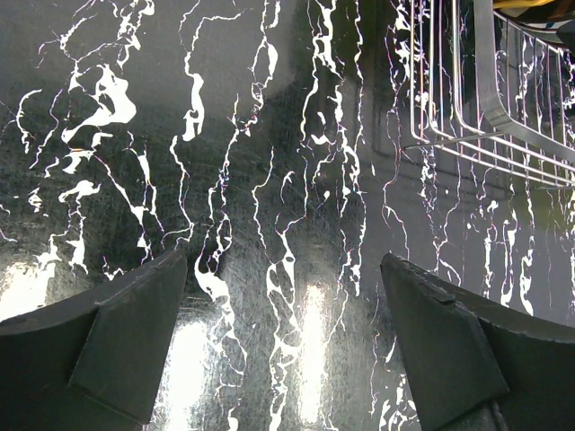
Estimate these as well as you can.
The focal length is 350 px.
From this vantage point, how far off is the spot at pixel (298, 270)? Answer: About 11.0 inches.
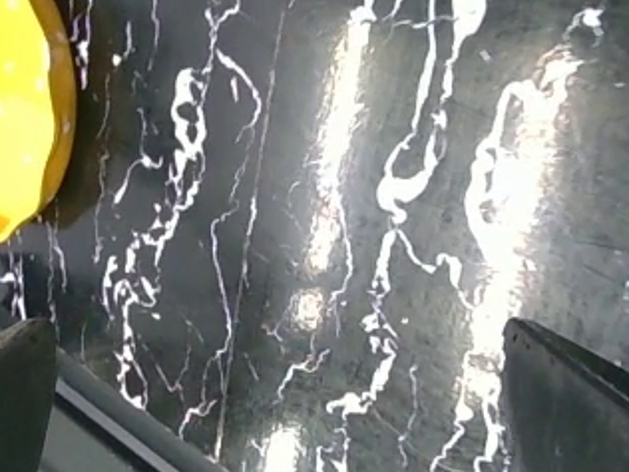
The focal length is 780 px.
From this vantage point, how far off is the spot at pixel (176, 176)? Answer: About 15.8 inches.
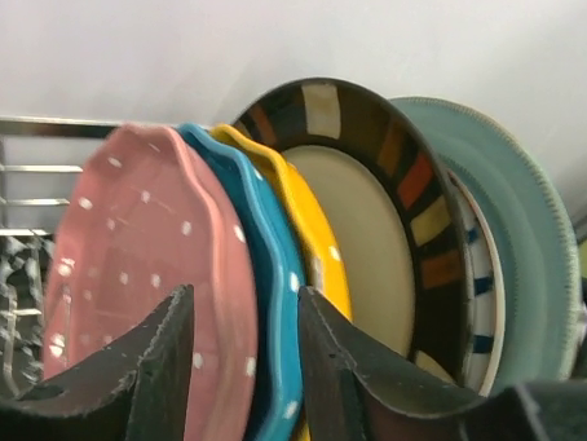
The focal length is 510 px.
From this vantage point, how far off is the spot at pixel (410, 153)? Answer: About 8.4 inches.
